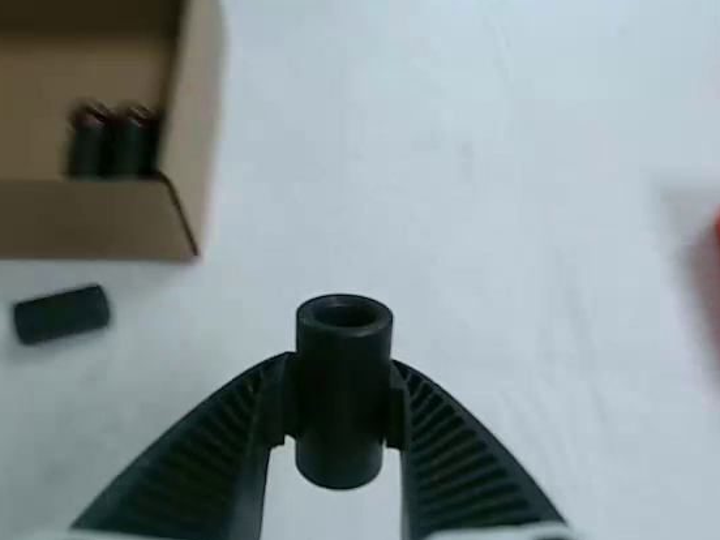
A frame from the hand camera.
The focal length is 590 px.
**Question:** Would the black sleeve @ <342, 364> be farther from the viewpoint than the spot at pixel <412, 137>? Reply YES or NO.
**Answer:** NO

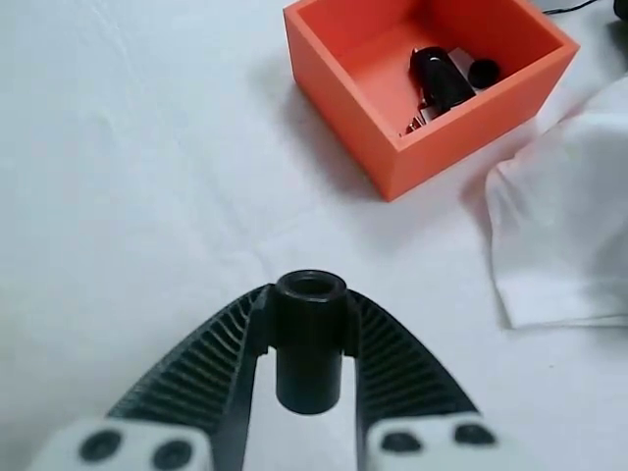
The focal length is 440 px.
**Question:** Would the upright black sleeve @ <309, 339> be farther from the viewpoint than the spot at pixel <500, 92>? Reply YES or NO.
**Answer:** NO

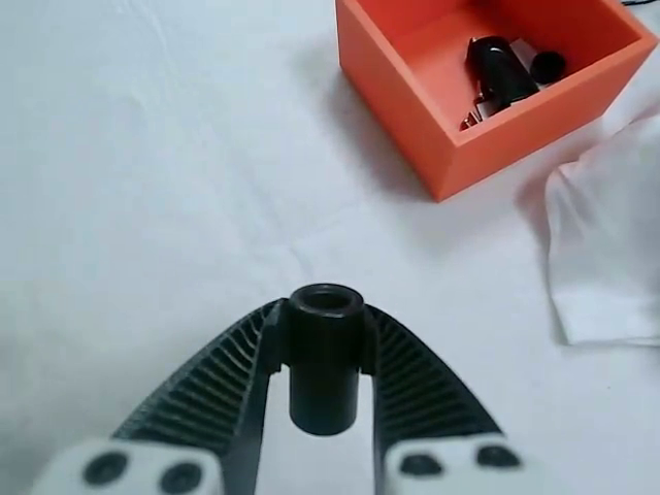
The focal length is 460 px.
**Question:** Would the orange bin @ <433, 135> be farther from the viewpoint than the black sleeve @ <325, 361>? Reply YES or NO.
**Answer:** YES

